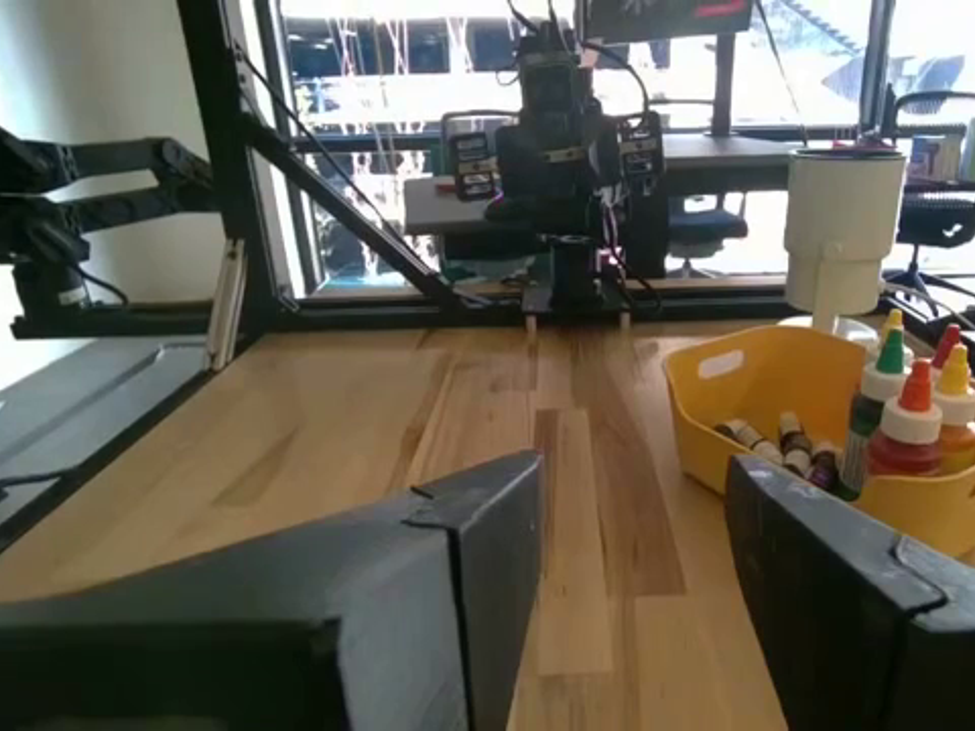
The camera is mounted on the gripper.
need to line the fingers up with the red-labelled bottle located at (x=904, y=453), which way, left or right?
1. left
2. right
2. right
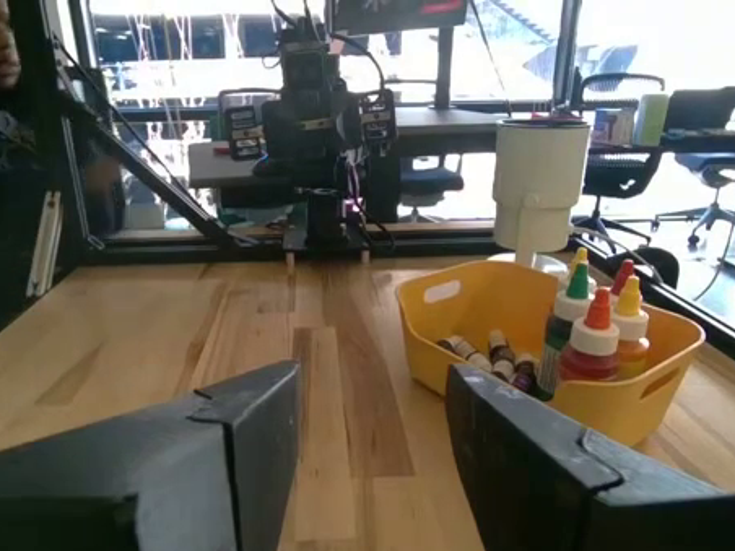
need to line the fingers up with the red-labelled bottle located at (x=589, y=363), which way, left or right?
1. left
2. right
2. right
